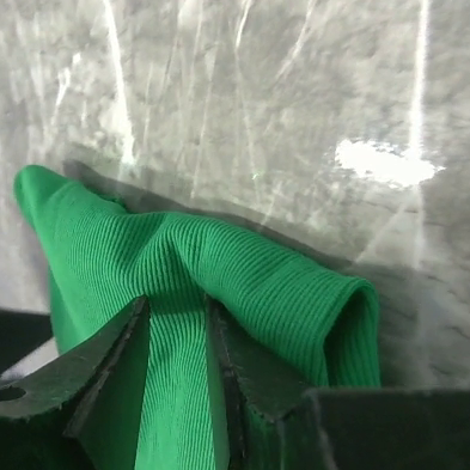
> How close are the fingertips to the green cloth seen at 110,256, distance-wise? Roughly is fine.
0.03 m
